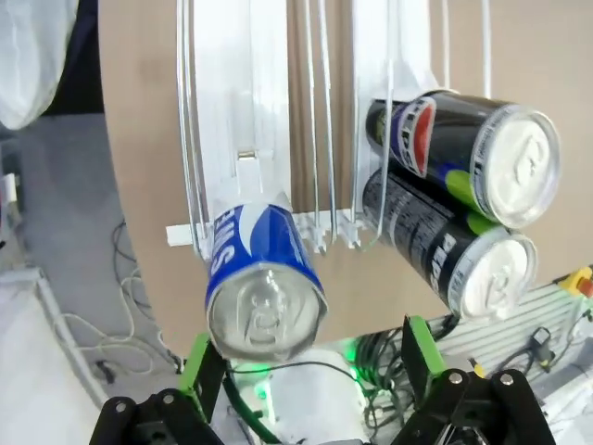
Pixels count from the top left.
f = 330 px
> distance from camera to pixel <422, 253>?
Approximately 17.8 cm.
> 50 cm — is pixel <266, 147> closer than that to the camera?
Yes
> Nearer to camera: pixel <206, 190>, or pixel <92, 105>?
pixel <206, 190>
> Estimate the distance that separates pixel <92, 105> and pixel <206, 190>.
Around 61.3 cm.
> Please tell me the depth of pixel <74, 236> as seen from the camera.
That's 112.7 cm.
